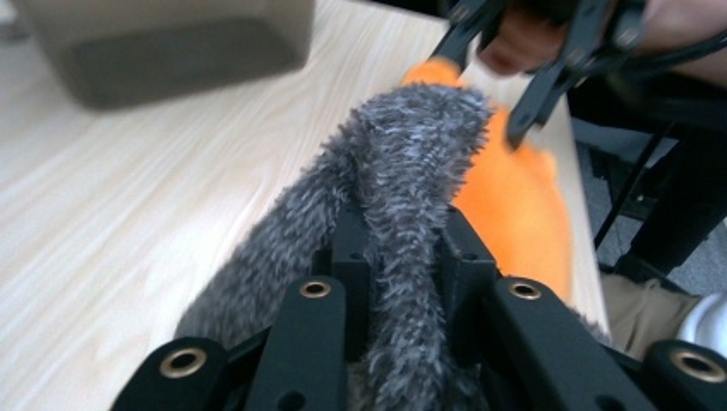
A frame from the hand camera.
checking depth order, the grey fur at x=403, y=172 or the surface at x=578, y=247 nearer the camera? The closer one is the grey fur at x=403, y=172.
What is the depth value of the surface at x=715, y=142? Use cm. It's 36.2 centimetres away.
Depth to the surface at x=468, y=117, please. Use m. The camera is 0.108 metres from the surface at x=468, y=117.
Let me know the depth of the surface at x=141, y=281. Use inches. I'd say 7.7 inches.
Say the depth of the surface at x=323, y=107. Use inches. I'd estimate 12.5 inches.
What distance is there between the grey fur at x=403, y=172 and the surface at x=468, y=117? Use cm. Just about 3.0 centimetres.
